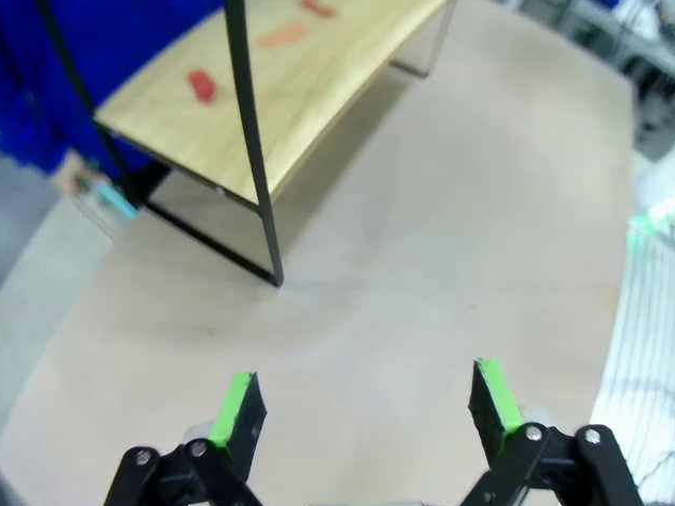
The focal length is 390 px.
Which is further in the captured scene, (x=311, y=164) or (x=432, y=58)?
(x=432, y=58)

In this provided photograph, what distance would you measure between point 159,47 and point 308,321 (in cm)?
46.3

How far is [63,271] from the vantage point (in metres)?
1.260

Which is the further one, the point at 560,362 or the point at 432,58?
the point at 432,58

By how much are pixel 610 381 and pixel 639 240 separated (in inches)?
12.87

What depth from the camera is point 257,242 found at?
0.428 m

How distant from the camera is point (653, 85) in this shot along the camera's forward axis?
1.469 metres

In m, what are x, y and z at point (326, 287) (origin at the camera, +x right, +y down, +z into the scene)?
(-0.011, 0.036, 0.411)

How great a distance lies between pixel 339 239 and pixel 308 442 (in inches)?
8.70

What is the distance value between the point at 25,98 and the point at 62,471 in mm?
523

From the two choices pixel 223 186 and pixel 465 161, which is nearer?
pixel 223 186

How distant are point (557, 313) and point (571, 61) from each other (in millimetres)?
581

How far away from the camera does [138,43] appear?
0.462 m

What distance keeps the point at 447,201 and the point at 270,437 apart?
0.338 meters

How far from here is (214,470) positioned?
0.083 m

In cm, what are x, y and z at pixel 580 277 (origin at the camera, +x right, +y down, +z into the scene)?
(31.6, 3.1, 43.6)

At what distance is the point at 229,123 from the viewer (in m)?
0.289

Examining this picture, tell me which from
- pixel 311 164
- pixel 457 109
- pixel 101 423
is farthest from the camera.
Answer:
pixel 457 109

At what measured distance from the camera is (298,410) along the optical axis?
35.6cm

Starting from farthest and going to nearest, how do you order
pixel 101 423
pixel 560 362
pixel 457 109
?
1. pixel 457 109
2. pixel 560 362
3. pixel 101 423

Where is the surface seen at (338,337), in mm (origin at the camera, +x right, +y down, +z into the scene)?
(1, 86, 390)

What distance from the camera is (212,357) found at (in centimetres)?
37.2

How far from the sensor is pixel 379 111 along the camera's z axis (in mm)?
522
